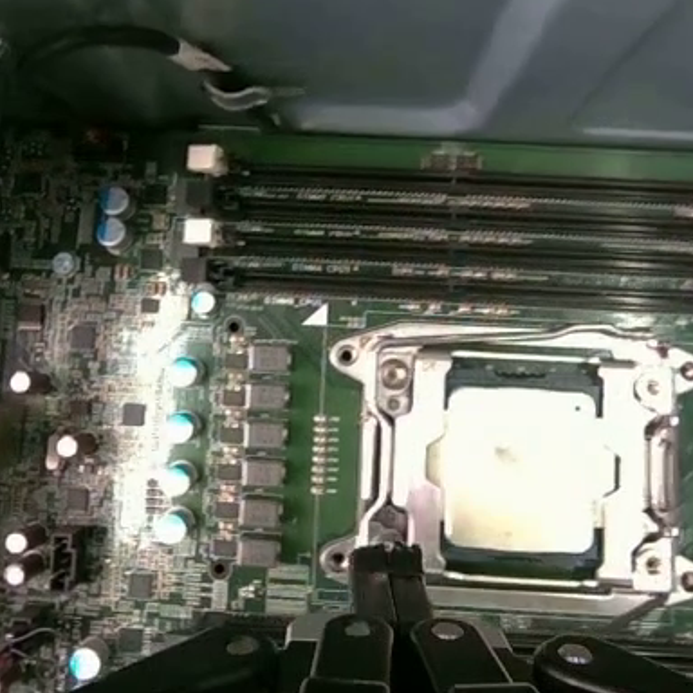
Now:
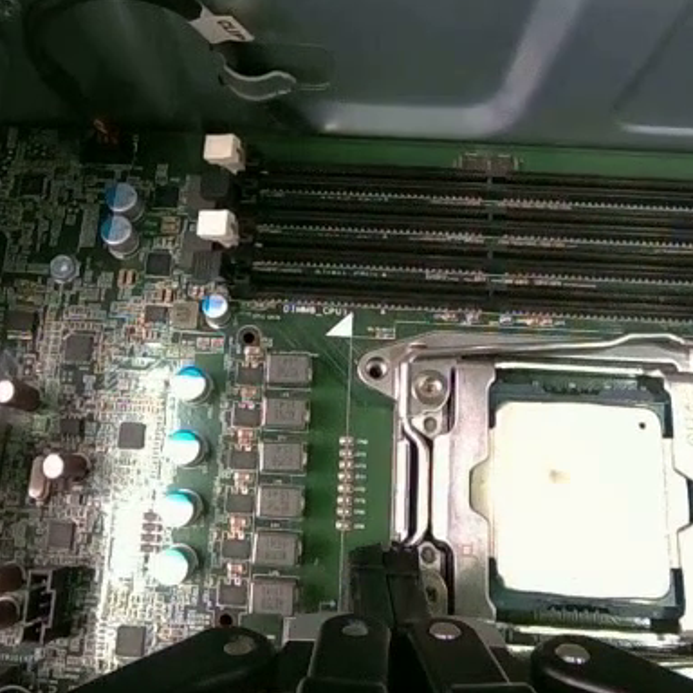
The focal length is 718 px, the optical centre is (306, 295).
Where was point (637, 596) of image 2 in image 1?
[565, 551]
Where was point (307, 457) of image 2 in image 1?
[287, 433]
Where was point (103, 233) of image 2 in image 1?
[99, 234]
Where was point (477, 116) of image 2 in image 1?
[444, 118]
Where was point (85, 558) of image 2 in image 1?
[99, 518]
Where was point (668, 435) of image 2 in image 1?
[600, 416]
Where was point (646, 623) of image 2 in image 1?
[570, 571]
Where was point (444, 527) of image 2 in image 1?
[403, 495]
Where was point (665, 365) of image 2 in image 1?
[603, 353]
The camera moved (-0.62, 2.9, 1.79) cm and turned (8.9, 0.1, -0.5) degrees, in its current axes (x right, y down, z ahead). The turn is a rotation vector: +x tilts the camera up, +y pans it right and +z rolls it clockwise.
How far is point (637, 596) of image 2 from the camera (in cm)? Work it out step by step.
Match in image 1: (565, 551)
Lens distortion: small
With the camera's turn undone = (565, 551) rotated by (-8.9, -0.1, 0.5) degrees = (579, 687)
Disparity in y = 687 − 596 = 91 px
Pixels from centre = 687 − 295 = 392 px
Depth = (focal length × move down − pixels from centre × move ahead) / disparity = (718 × 2.9 − 392 × 1.79) / 91 = (2082.2 − 701.68) / 91 = 1380.52 / 91 = 15.2 cm
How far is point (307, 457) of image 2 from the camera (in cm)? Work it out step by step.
Match in image 1: (287, 433)
Lens distortion: small
With the camera's turn undone = (287, 433) rotated by (-8.9, -0.1, 0.5) degrees = (283, 553)
Disparity in y = 553 − 457 = 96 px
Pixels from centre = 553 − 295 = 258 px
Depth = (focal length × move down − pixels from centre × move ahead) / disparity = (718 × 2.9 − 258 × 1.79) / 96 = (2082.2 − 461.82) / 96 = 1620.38 / 96 = 16.9 cm
